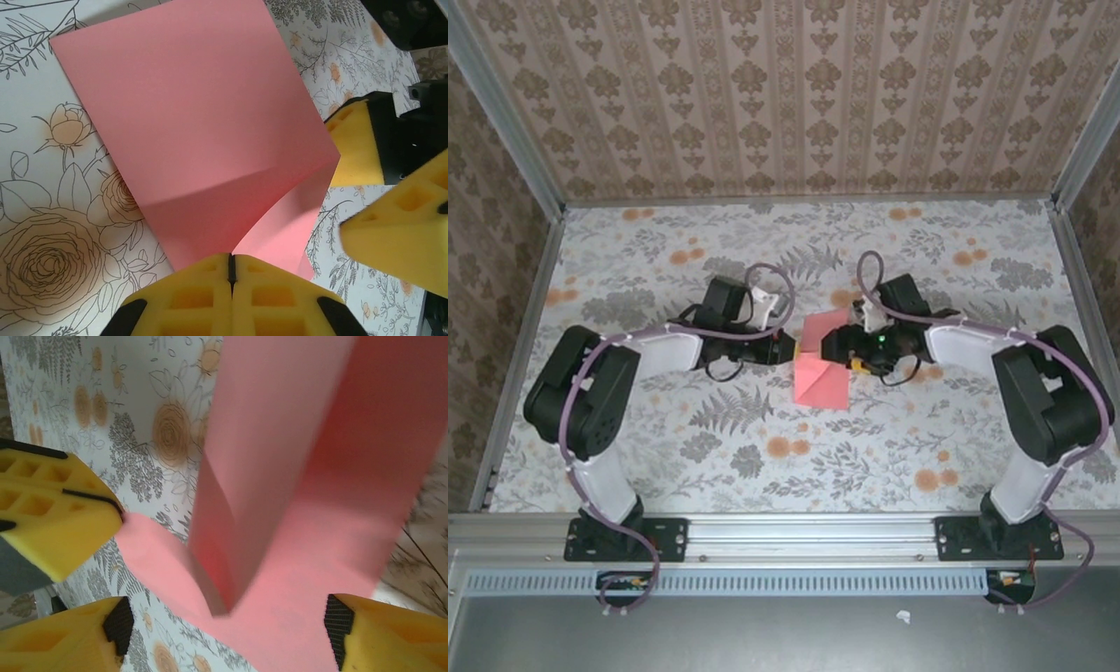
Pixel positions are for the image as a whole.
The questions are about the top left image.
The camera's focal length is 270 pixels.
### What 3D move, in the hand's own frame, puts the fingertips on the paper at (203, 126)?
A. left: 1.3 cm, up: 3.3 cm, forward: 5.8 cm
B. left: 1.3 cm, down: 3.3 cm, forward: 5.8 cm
A.

